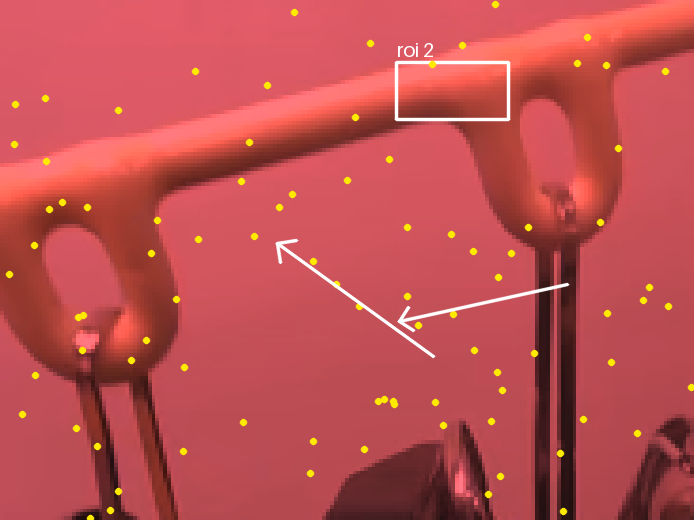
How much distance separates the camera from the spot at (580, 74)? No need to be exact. approx. 4 in
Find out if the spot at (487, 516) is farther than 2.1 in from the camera yes
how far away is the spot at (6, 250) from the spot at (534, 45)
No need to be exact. approx. 2 in
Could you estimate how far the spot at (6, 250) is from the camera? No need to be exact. approx. 4 in
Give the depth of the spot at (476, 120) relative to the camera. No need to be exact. approx. 4 in
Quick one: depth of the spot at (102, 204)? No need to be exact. approx. 4 in
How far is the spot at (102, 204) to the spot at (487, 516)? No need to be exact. approx. 2 in
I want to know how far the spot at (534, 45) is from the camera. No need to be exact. approx. 4 in
